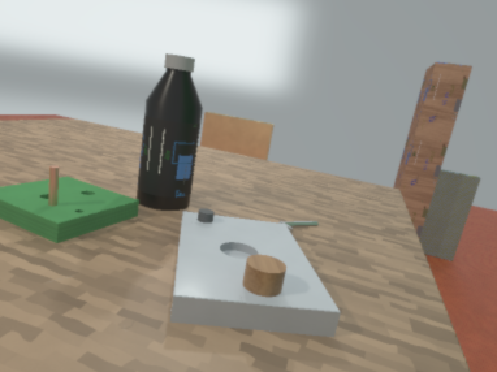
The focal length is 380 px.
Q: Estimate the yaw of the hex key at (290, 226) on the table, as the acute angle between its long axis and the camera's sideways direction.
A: Roughly 30 deg.
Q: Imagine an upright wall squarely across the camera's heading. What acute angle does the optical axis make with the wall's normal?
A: Roughly 14 deg.
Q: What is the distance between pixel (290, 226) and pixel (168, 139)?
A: Roughly 15.2cm.
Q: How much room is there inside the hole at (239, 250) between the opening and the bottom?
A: Roughly 0.7cm.
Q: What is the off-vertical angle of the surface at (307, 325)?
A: Roughly 0 deg.
